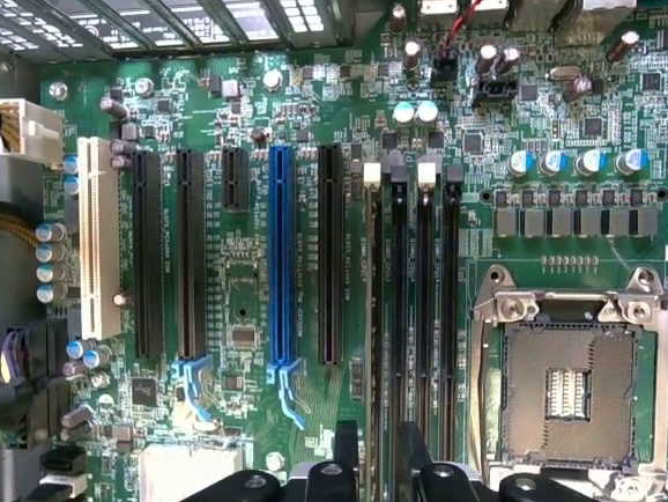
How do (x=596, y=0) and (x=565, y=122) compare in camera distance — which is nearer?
(x=596, y=0)

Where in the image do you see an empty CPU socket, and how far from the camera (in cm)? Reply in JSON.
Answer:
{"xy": [568, 385], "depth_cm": 18.0}

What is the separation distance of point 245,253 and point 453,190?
0.09 m

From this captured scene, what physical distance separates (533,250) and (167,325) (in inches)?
6.34

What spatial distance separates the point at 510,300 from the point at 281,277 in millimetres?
94

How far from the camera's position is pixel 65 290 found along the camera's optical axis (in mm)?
211

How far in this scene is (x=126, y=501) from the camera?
210 mm

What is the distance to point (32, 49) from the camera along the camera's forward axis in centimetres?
19.8

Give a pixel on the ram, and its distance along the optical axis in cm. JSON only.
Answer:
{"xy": [373, 316], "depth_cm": 18.6}

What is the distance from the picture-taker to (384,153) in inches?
7.50

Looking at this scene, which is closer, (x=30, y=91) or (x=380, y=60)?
(x=380, y=60)

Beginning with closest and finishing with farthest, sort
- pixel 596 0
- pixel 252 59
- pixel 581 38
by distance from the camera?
pixel 596 0 < pixel 581 38 < pixel 252 59

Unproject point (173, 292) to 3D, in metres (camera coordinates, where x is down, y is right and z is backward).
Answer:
(0.018, -0.072, -0.204)

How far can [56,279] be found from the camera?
0.680ft

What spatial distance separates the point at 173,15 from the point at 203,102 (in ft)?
0.12

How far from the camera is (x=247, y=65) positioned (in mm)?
199

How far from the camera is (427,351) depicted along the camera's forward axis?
0.613 feet

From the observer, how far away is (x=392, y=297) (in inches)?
7.41

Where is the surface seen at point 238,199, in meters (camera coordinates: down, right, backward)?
(-0.022, -0.040, -0.193)
